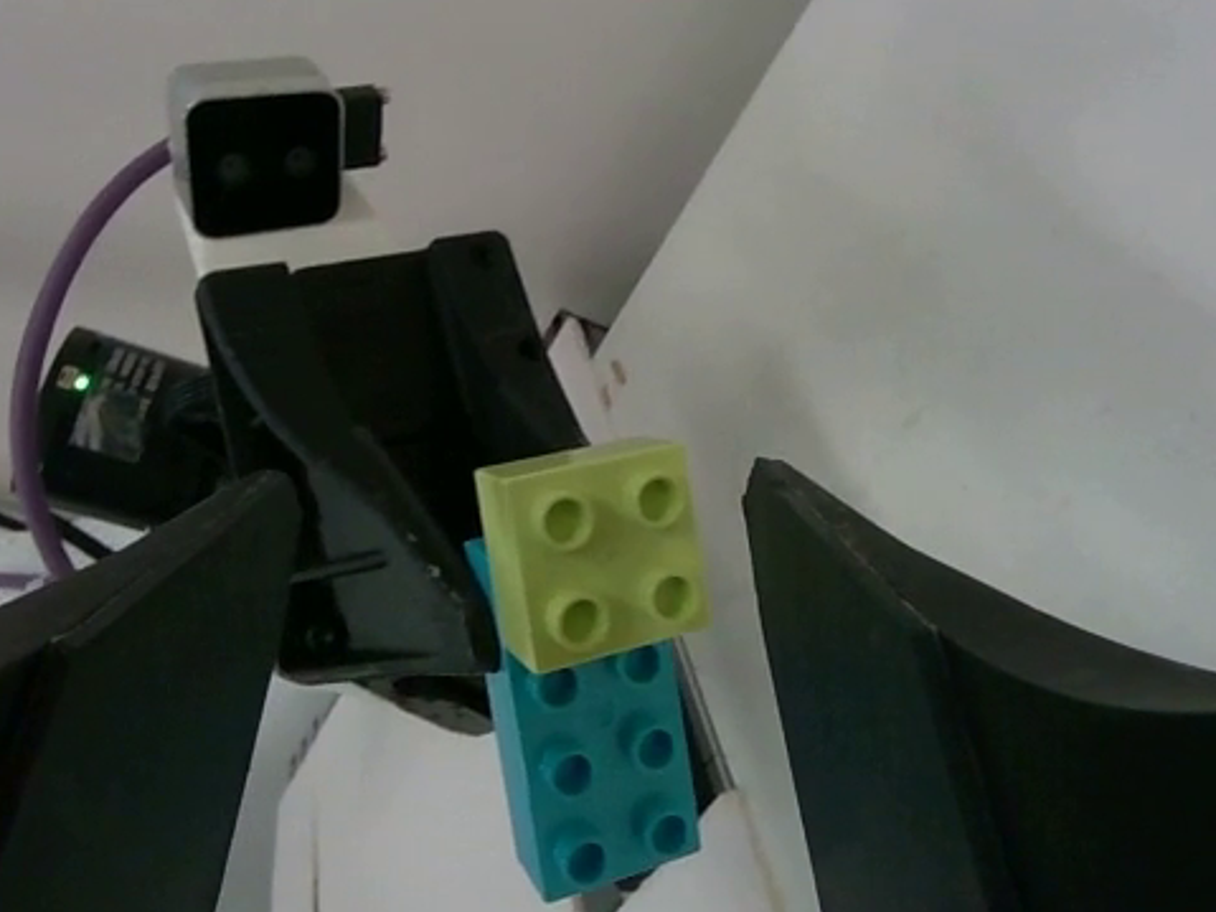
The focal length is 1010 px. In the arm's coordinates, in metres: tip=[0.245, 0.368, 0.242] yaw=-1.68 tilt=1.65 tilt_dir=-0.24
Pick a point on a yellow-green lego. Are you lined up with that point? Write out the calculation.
Yellow-green lego: pixel (595, 552)
Going straight down, the gripper lands at: (623, 525)
Error right in the image ≈ -0.007 m
Error up in the image ≈ -0.001 m
Image right, in the arm's axes = (cos(yaw), sin(yaw)) = (cos(-1.68), sin(-1.68)) = (-0.109, -0.994)
Image up, in the arm's axes = (-sin(yaw), cos(yaw)) = (0.994, -0.109)
Move = error right × image right + error up × image up = -0.007 × (-0.109, -0.994) + (-0.001) × (0.994, -0.109) = (0.000, 0.007) m
Target = tip + move = (0.245, 0.368) + (0.000, 0.007) = (0.245, 0.375) m
Distance to move = √(0.000² + 0.007²) = 0.007 m
Lined up (within 0.02 m)? 0.007 < 0.02, so yes
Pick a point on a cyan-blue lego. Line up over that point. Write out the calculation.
Cyan-blue lego: pixel (605, 768)
Going straight down, the gripper lands at: (623, 525)
Error right in the image ≈ -0.044 m
Error up in the image ≈ -0.015 m
Image right, in the arm's axes = (cos(yaw), sin(yaw)) = (cos(-1.68), sin(-1.68)) = (-0.109, -0.994)
Image up, in the arm's axes = (-sin(yaw), cos(yaw)) = (0.994, -0.109)
Move = error right × image right + error up × image up = -0.044 × (-0.109, -0.994) + (-0.015) × (0.994, -0.109) = (-0.010, 0.045) m
Target = tip + move = (0.245, 0.368) + (-0.010, 0.045) = (0.235, 0.413) m
Distance to move = √((-0.010)² + 0.045²) = 0.046 m
Lined up before moving (within 0.02 m)? 0.046 ≥ 0.02, so no
